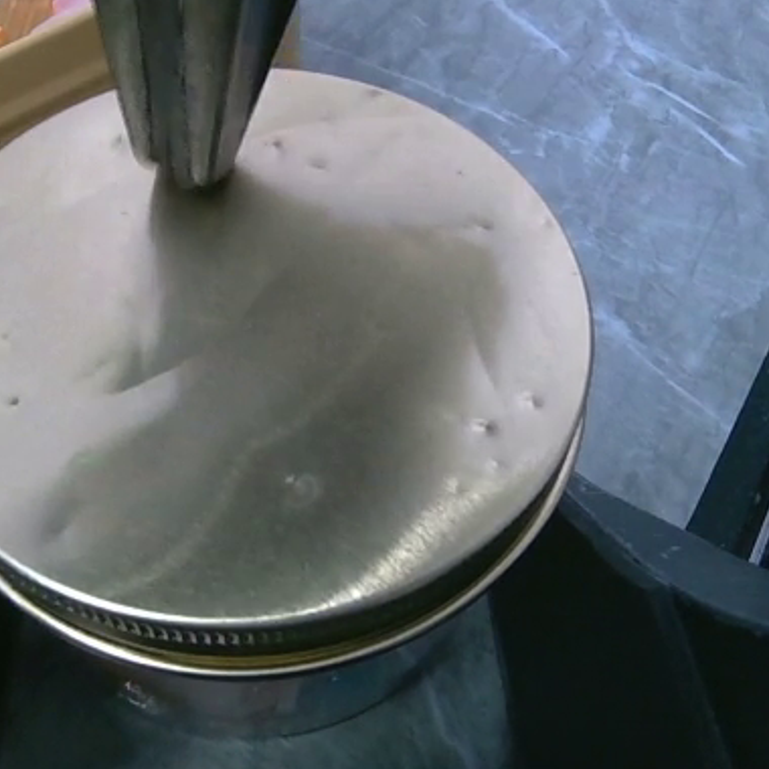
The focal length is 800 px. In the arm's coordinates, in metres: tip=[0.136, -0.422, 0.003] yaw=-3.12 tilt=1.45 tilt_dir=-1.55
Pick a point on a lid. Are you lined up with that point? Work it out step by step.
Lid: at (247, 415)
Going straight down, the gripper lands at: (265, 439)
Error right in the image ≈ -0.001 m
Error up in the image ≈ -0.027 m (measured in the arm's xy plane; from this camera angle, the point appears above the landing spot)
Image right, in the arm's axes = (cos(yaw), sin(yaw)) = (cos(-3.12), sin(-3.12)) = (-1.000, -0.022)
Image up, in the arm's axes = (-sin(yaw), cos(yaw)) = (0.022, -1.000)
Move = error right · image right + error up · image up = -0.001 · (-1.000, -0.022) + (-0.027) · (0.022, -1.000) = (0.000, 0.027) m
Target = tip + move = (0.136, -0.422) + (0.000, 0.027) = (0.136, -0.395) m
Distance to move = √(0.000² + 0.027²) = 0.027 m
Lined up (within 0.02 m)? 0.027 ≥ 0.02, so no
